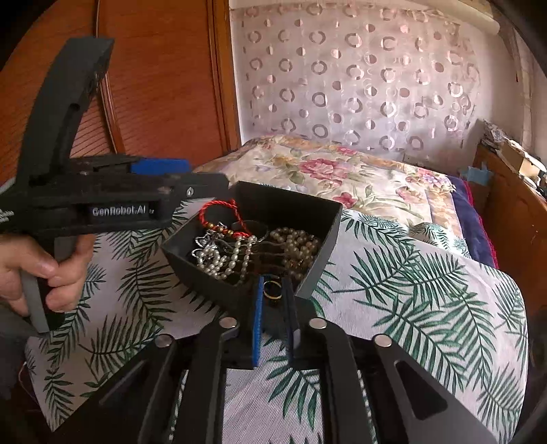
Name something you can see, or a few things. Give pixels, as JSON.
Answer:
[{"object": "gold ring", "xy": [272, 290]}]

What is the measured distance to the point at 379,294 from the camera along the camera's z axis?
17.8 centimetres

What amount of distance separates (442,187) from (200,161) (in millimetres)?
1401

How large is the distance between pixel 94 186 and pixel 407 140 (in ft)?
6.81

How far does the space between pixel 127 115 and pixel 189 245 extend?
844 millimetres

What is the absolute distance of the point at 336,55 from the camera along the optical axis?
4.236 ft

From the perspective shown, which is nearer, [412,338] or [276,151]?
[412,338]

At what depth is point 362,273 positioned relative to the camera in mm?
199

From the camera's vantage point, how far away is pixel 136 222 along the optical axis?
87 millimetres

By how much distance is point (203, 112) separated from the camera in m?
1.03

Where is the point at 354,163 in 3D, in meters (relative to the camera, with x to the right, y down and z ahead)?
(0.461, -0.375, 1.082)

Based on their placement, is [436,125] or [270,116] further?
[270,116]

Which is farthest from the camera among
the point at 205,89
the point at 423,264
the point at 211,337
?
the point at 205,89

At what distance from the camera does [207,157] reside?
118.0 cm

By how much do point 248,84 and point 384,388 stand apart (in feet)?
7.75

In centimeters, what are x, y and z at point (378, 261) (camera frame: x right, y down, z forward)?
(11.6, 3.4, 21.0)

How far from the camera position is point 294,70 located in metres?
1.53

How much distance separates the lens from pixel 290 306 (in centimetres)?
9.0
